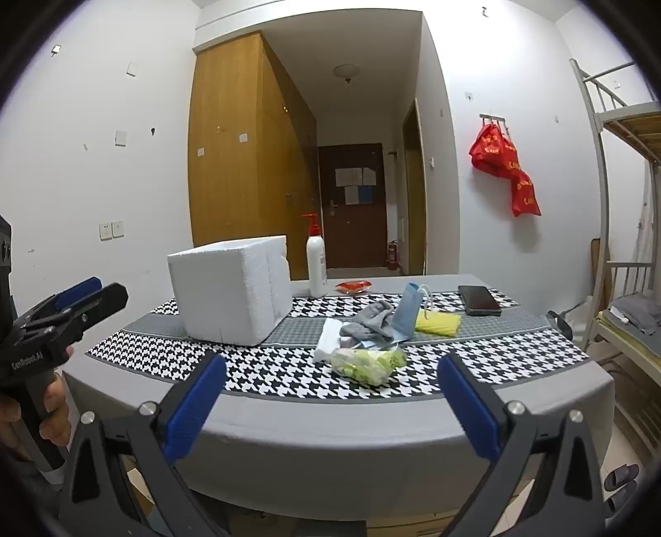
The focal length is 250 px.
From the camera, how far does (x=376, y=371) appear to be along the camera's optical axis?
10.65 inches

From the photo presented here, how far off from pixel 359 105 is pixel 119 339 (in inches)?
158.61

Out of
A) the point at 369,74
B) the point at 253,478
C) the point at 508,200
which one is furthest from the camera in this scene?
the point at 369,74

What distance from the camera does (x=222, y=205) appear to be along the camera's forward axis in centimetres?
162.4

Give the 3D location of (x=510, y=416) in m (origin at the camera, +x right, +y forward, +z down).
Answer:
(0.058, 0.058, 0.044)

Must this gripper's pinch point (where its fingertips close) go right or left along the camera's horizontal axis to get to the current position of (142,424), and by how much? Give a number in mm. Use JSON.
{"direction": "left", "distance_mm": 61}

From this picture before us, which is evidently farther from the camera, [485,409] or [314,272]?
[314,272]

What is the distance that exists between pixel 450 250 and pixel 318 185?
9.155 ft

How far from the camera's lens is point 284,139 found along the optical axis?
2087 millimetres

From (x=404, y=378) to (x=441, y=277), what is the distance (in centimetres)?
49.6

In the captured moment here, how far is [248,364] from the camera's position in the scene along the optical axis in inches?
13.61

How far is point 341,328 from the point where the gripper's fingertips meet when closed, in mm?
240

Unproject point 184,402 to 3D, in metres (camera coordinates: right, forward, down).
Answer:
(-0.051, 0.071, 0.043)

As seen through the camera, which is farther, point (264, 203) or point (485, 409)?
point (264, 203)

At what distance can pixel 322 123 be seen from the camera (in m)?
3.653

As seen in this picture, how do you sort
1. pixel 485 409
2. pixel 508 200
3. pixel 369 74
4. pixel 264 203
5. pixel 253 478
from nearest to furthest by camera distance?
pixel 485 409 → pixel 253 478 → pixel 508 200 → pixel 264 203 → pixel 369 74

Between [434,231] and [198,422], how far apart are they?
2.111 metres

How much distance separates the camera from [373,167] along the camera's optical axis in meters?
3.768

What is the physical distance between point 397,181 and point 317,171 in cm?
128.7

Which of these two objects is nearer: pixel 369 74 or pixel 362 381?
pixel 362 381

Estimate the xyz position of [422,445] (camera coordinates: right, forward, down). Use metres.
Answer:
(0.085, 0.190, 0.155)

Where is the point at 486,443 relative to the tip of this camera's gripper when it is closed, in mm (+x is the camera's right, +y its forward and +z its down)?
(50, -70, 18)

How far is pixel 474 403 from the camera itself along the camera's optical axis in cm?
7.3

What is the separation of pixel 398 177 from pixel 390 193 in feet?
1.390

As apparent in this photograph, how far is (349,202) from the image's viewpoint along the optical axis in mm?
3974

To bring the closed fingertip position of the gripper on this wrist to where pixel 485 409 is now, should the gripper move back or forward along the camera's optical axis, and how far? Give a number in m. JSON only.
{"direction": "back", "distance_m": 0.063}

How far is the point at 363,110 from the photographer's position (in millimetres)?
3349
